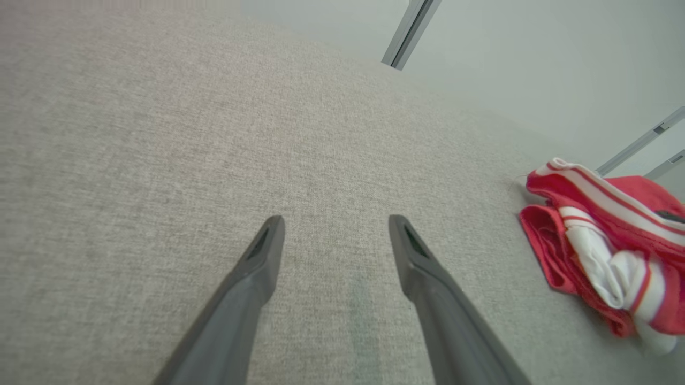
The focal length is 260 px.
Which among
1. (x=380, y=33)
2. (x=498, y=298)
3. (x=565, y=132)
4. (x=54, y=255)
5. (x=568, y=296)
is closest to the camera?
(x=54, y=255)

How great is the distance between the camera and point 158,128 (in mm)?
135

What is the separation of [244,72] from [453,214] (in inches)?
7.30

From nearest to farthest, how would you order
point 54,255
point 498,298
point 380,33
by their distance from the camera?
point 54,255 → point 498,298 → point 380,33

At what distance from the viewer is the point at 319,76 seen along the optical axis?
24.5 cm

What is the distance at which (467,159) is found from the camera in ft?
0.813

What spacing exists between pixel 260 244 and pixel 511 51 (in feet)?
2.776

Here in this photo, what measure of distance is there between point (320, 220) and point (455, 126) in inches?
8.67

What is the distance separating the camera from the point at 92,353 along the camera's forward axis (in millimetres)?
77

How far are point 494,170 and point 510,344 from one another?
0.163m

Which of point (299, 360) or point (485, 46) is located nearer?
point (299, 360)

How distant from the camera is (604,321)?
0.187 m

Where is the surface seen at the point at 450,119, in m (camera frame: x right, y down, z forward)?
(0.127, -0.074, 0.301)

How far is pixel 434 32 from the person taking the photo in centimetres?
63.7

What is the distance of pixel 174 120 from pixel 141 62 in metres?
0.060

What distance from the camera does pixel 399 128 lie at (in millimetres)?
233

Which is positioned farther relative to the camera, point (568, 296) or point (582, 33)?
point (582, 33)

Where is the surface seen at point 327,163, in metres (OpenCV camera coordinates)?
(-0.008, -0.013, 0.167)

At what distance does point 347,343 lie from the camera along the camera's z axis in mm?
110

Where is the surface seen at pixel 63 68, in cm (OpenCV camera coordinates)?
(-15.1, -6.4, 13.7)

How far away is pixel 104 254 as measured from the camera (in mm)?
93

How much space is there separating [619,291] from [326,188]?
20.6 cm

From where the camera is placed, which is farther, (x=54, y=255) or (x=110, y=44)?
(x=110, y=44)
